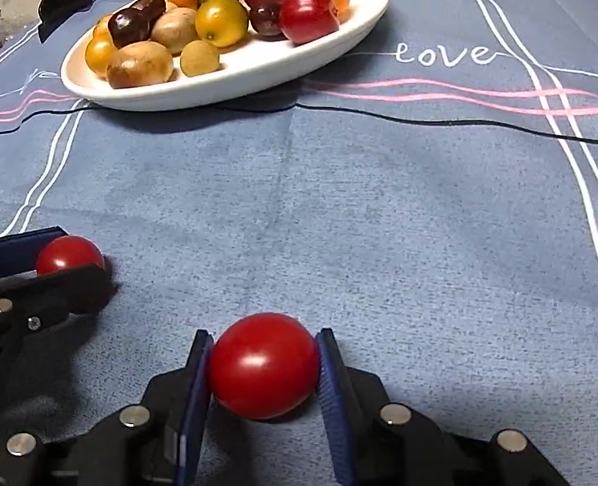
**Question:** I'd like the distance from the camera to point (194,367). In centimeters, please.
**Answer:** Maybe 9.4 cm.

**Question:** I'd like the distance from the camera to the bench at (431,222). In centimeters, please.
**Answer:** Maybe 14.9 cm.

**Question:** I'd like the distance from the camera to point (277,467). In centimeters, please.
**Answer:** Maybe 10.4 cm.

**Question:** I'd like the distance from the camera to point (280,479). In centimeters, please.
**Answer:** Maybe 10.2 cm.

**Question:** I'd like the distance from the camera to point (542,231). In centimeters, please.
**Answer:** Maybe 13.8 cm.

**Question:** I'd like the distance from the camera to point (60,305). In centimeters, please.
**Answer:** Maybe 11.8 cm.

